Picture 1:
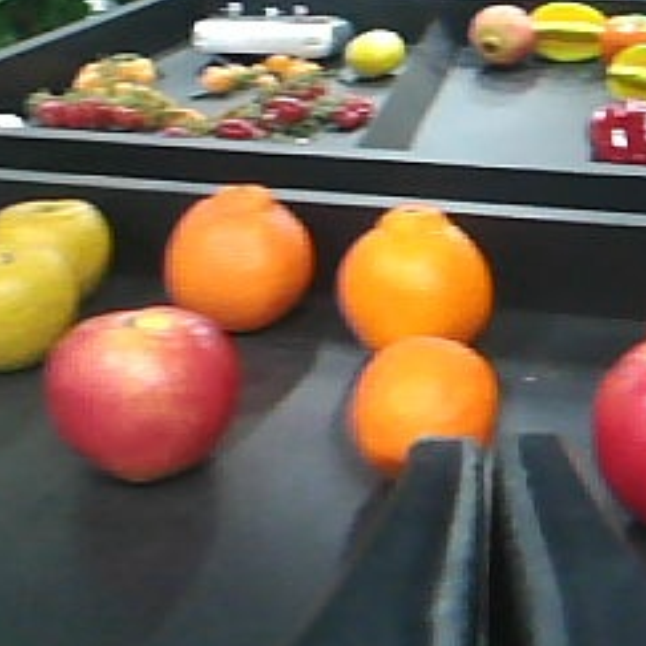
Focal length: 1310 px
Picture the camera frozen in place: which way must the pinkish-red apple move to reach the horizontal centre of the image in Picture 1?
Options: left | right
right
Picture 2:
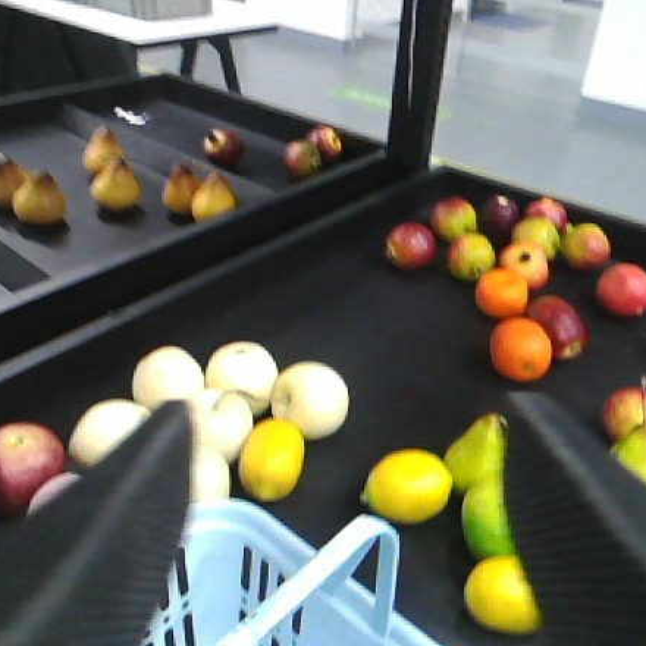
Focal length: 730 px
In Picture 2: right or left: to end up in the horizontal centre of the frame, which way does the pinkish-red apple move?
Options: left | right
right
